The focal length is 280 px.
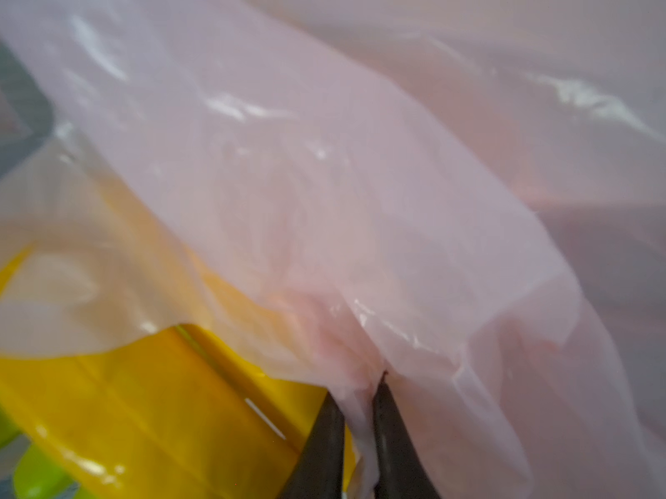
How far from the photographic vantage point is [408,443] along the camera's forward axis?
7.5 centimetres

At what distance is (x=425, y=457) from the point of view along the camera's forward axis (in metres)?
0.115

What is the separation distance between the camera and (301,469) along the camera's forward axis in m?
0.071

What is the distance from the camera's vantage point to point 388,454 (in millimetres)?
74

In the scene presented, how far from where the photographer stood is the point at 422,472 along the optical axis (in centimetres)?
6.8

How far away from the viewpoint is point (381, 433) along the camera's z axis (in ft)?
0.263

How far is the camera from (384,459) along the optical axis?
7.4 cm

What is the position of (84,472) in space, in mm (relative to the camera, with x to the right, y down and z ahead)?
(-72, 61, 89)

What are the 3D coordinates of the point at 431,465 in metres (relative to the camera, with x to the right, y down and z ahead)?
(0.041, 0.084, 0.116)

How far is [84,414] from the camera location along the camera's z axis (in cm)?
9.3

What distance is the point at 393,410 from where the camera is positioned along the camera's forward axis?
0.086 meters
